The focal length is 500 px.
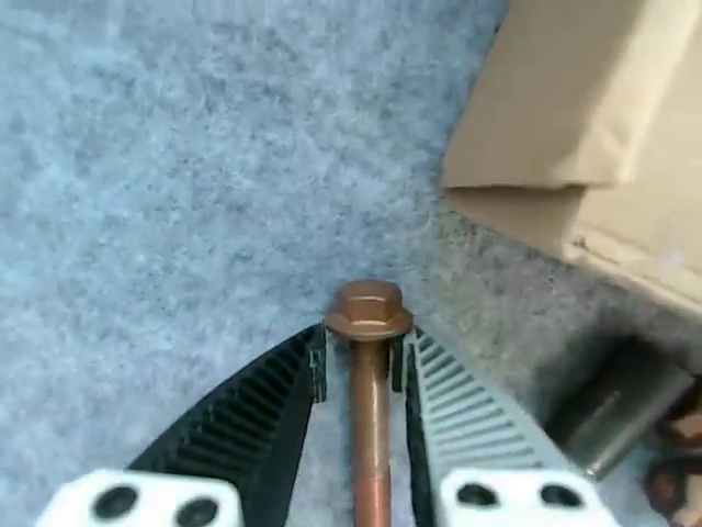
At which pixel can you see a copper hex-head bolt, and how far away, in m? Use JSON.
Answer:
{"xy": [369, 312], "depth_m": 0.107}

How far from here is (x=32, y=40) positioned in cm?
10.1

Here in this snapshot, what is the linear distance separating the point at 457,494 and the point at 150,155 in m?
0.088

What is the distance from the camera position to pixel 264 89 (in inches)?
4.20

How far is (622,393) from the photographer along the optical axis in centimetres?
11.2

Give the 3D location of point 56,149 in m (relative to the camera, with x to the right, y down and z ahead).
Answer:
(-0.060, -0.023, 0.105)

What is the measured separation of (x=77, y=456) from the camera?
11.7 centimetres

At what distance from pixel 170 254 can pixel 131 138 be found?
2.6 centimetres

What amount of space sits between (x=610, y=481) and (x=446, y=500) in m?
0.083

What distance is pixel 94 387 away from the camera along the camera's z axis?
115mm

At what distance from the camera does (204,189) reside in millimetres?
109

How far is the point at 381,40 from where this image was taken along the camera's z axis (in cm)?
10.7

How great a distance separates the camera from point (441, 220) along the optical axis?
0.374 ft

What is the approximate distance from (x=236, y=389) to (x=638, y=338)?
0.096 metres

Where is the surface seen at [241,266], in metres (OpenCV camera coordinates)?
(-0.023, 0.002, 0.112)
